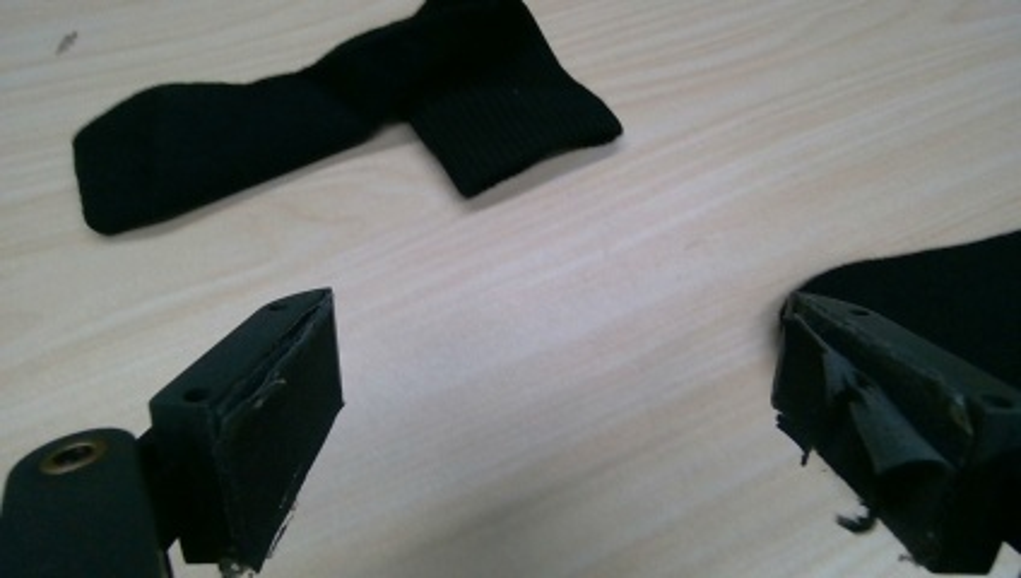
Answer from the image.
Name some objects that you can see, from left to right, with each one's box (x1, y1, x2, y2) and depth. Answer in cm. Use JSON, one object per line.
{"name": "black sock", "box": [75, 0, 619, 234], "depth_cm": 20.0}
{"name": "black sock", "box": [799, 231, 1021, 385], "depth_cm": 17.2}

